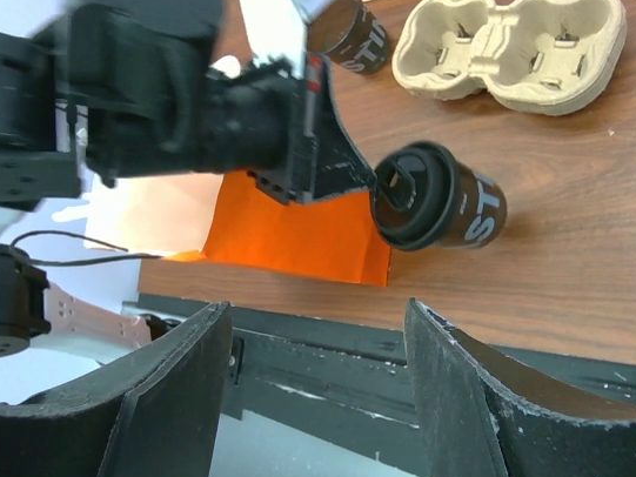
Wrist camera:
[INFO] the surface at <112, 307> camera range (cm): 94
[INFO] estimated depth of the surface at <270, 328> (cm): 67
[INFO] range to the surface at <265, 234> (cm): 40
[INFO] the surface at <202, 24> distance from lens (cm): 21
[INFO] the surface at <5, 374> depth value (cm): 79
